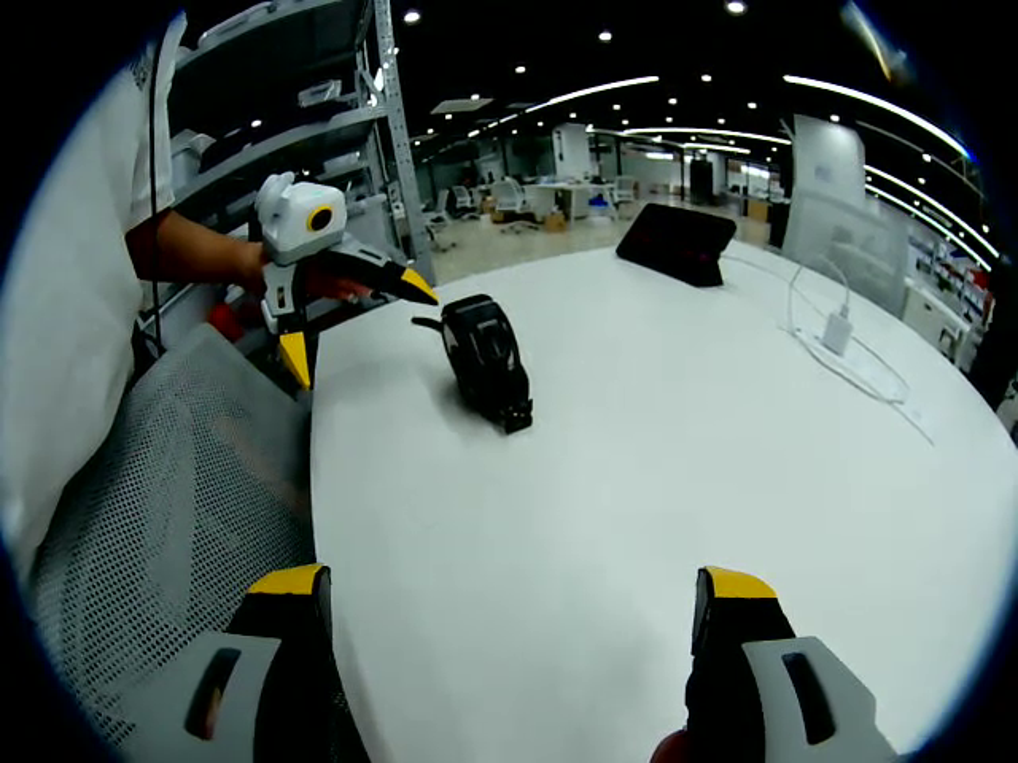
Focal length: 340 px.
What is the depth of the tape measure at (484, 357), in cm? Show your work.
Real size: about 11.0 cm
Endpoints: (450, 304), (528, 426)
Size in the image = sqrt((528 - 450)^2 + (426 - 304)^2) = 145 px
Depth = focal length * real size / size in the image = 340 * 11.0 / 145 = 25.8 cm
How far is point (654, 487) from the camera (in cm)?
19.5
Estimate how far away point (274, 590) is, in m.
0.074
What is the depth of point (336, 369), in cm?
36.7
